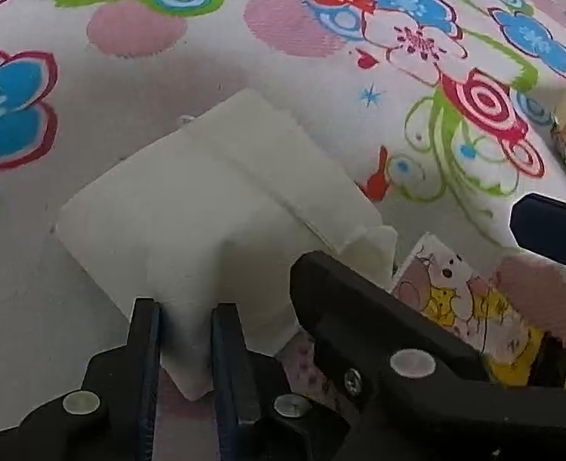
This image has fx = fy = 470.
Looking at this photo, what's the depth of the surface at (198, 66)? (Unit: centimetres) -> Estimated at 20.6 cm.
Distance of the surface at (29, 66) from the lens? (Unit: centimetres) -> Close to 18.8 cm.
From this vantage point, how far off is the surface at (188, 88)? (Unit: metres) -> Depth: 0.196 m.
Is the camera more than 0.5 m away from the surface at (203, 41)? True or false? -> False.
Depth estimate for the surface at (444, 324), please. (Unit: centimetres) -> 12.6 cm from the camera.
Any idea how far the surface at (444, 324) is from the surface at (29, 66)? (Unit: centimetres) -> Straight line: 20.5 cm.
